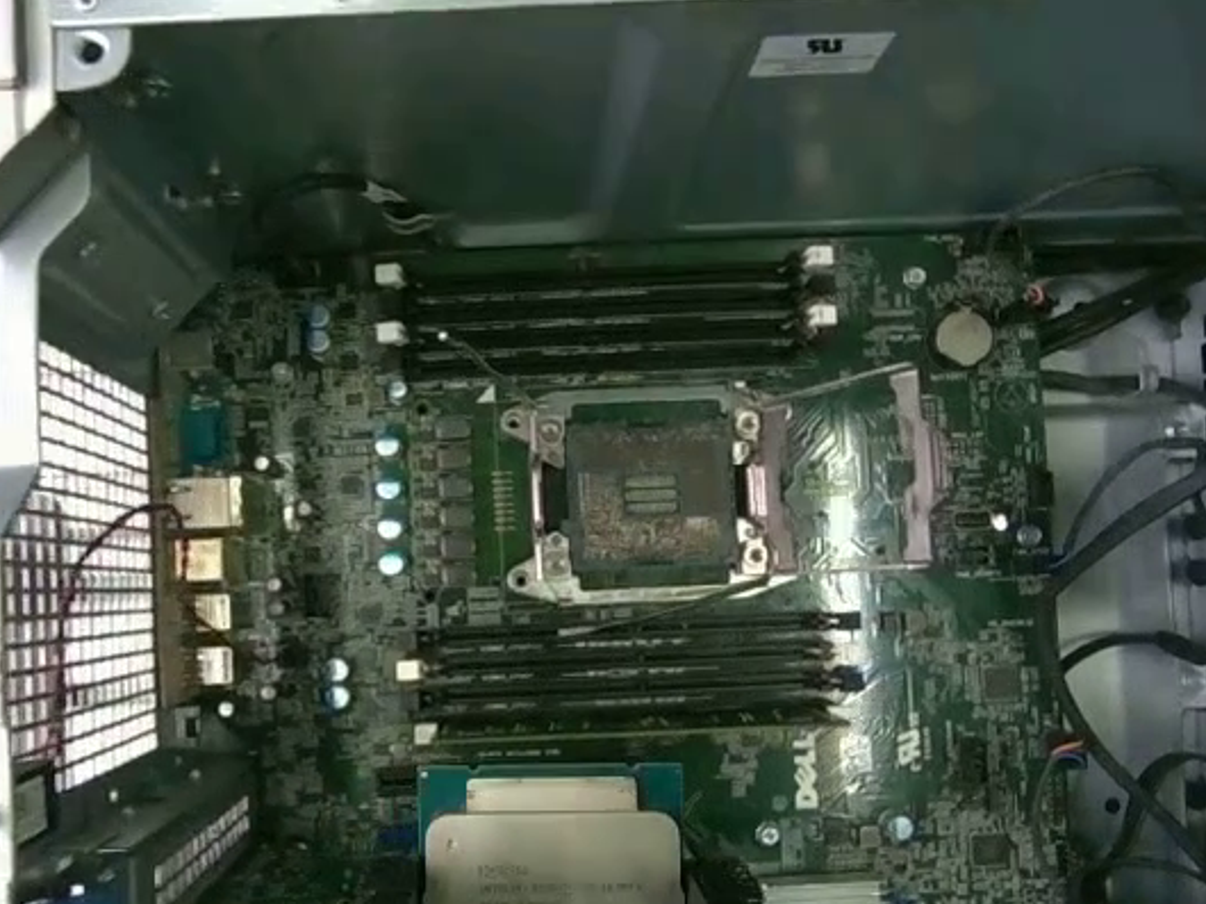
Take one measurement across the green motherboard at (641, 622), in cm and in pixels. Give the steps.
Actual size ~ 29.7 cm
Opposite edges: (182, 638), (1031, 610)
Size in pixels = sqrt((1031 - 182)**2 + (638 - 610)**2) = 849 px
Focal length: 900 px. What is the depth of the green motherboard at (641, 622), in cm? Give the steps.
Depth = focal length * actual size / size in pixels = 900 * 29.7 / 849 = 31.5 cm
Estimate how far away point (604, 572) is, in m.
0.319
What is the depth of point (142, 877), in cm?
21.5
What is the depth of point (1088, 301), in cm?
33.2
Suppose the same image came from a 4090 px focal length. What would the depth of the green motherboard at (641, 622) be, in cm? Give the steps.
Depth = focal length * actual size / size in pixels = 4090 * 29.7 / 849 = 143.1 cm
